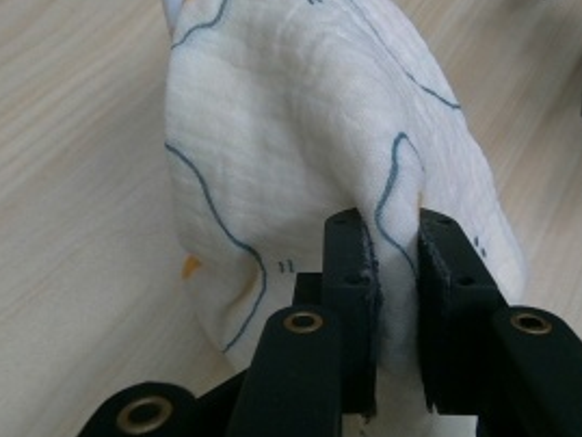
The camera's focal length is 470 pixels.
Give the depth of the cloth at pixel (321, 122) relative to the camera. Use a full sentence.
The estimated depth of the cloth at pixel (321, 122) from the camera is 9 centimeters.
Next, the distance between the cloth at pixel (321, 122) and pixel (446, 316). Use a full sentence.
The vector from the cloth at pixel (321, 122) to pixel (446, 316) has a length of 4 centimeters.
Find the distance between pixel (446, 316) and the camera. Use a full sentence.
The photo places pixel (446, 316) at a depth of 7 centimeters.
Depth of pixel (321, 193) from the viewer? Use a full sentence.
The photo places pixel (321, 193) at a depth of 10 centimeters.
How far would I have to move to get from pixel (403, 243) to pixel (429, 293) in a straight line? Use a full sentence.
The 3D distance between pixel (403, 243) and pixel (429, 293) comes to 1 centimeter.
